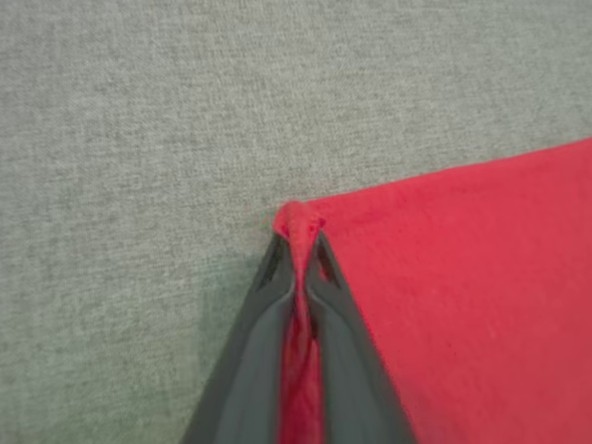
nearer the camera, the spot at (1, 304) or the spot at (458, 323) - the spot at (1, 304)
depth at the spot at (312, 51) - 11.4 cm
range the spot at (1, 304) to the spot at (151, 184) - 4.9 cm
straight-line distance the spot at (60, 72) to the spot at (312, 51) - 7.9 cm
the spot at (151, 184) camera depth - 9.6 cm
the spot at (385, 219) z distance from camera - 10.9 cm
